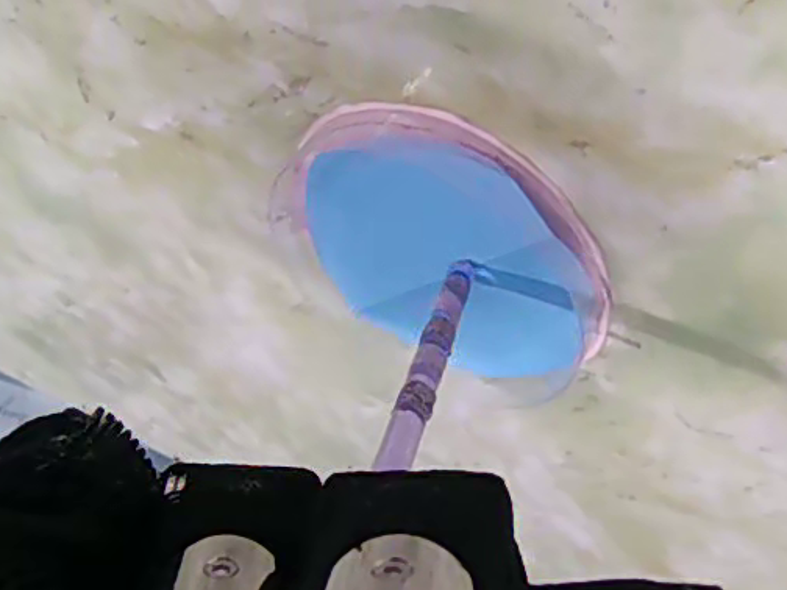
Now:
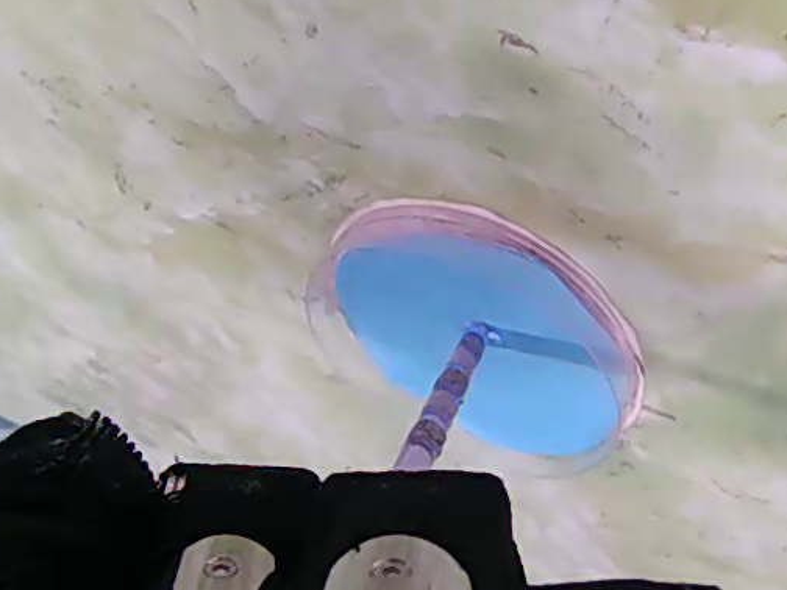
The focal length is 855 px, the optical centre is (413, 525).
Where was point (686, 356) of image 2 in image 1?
[651, 276]
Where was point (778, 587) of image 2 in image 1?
[738, 531]
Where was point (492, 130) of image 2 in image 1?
[457, 22]
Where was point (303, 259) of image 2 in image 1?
[268, 173]
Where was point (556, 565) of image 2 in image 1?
[524, 511]
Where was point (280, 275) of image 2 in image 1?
[246, 192]
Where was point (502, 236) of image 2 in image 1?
[467, 143]
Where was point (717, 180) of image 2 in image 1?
[683, 75]
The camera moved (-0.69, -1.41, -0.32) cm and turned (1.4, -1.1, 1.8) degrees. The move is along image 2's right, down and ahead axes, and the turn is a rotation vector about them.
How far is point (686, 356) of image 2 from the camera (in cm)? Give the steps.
Same point in image 1: (651, 276)
Lens distortion: small
With the camera's turn undone = (651, 276) rotated by (-1.4, 1.1, -1.8) degrees = (659, 290)
Parallax in y = 290 - 356 = -66 px
Pixels from centre = 290 - 525 = -235 px
Depth = (focal length · move down - pixels from centre · move ahead) / parallax = (855 · (-1.41) - (-235) · (-0.32)) / (-66) = (-1205.55 - 75.2) / (-66) = -1280.75 / (-66) = 19.4 cm
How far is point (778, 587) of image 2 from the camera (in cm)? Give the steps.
Same point in image 1: (738, 531)
Lens distortion: small
With the camera's turn undone = (738, 531) rotated by (-1.4, 1.1, -1.8) degrees = (757, 541)
Parallax in y = 541 - 587 = -46 px
Pixels from centre = 541 - 525 = 16 px
Depth = (focal length · move down - pixels from centre · move ahead) / parallax = (855 · (-1.41) - 16 · (-0.32)) / (-46) = (-1205.55 - (-5.12)) / (-46) = -1200.43 / (-46) = 26.1 cm
